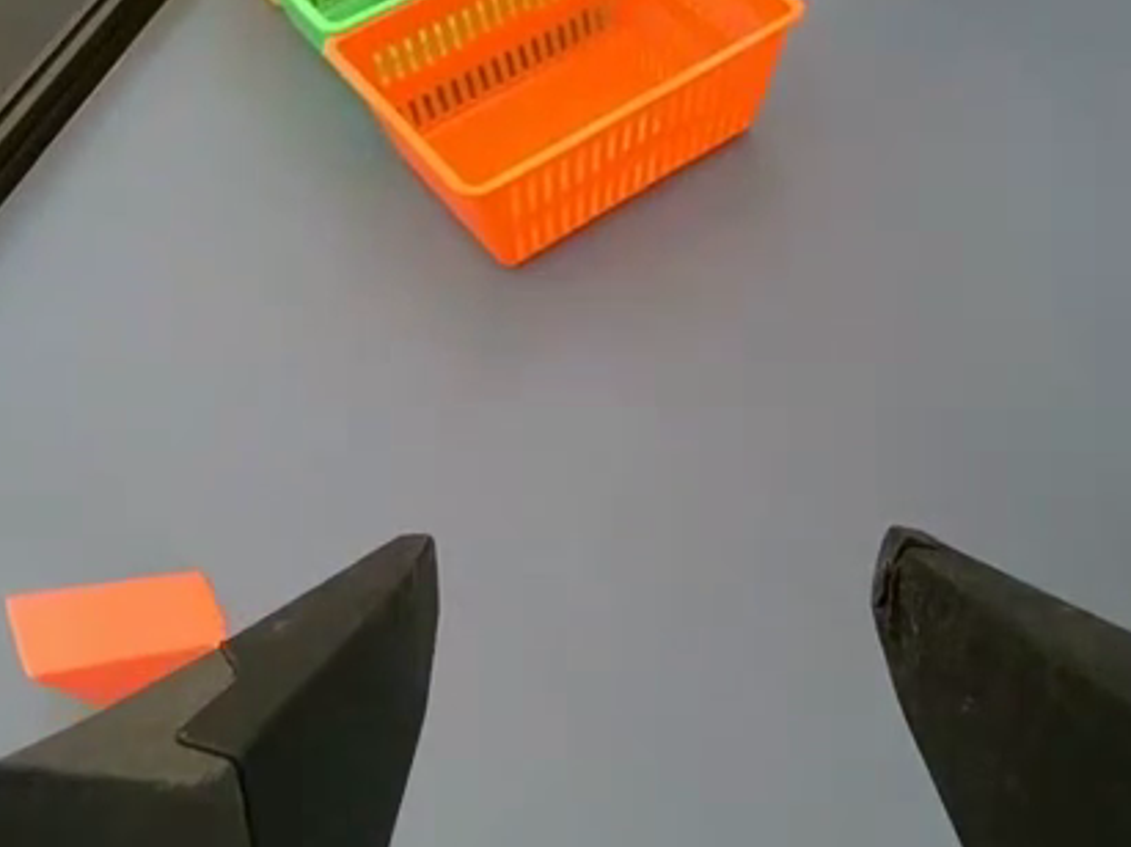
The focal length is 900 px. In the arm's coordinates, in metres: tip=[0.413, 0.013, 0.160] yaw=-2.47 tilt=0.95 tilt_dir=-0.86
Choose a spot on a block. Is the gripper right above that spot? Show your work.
Block: at (105, 636)
Spot straight below the gripper: (653, 826)
Error right in the picture ≈ -0.155 m
Error up in the picture ≈ 0.049 m
Picture right, in the arm's axes = (cos(yaw), sin(yaw)) = (cos(-2.47), sin(-2.47)) = (-0.783, -0.622)
Picture up, in the arm's axes = (-sin(yaw), cos(yaw)) = (0.622, -0.783)
Move = error right × picture right + error up × picture up = -0.155 × (-0.783, -0.622) + 0.049 × (0.622, -0.783) = (0.152, 0.058) m
New position = tip + move = (0.413, 0.013) + (0.152, 0.058) = (0.565, 0.071) m
Length of the move = √(0.152² + 0.058²) = 0.163 m
Lined up (within 0.02 m)? 0.163 ≥ 0.02, so no
